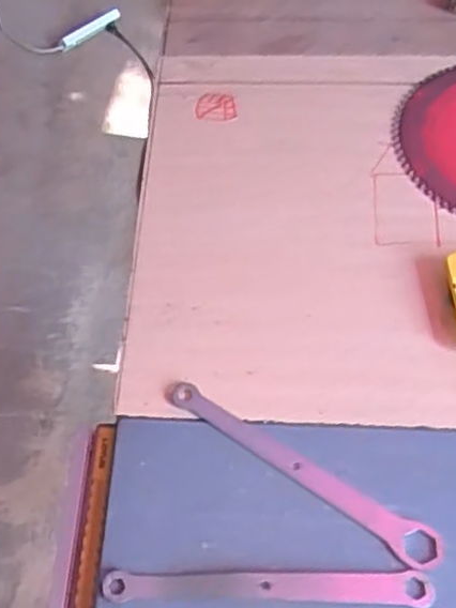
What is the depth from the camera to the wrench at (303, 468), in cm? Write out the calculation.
Edges: (177, 381), (439, 563)
Real size across the line of sight ≈ 23.7 cm
Size in the image = sqrt((439 - 177)^2 + (563 - 381)^2) = 319 px
Focal length ≈ 720 px
Distance from the camera = focal length * real size / size in the image = 720 * 23.7 / 319 = 53.5 cm
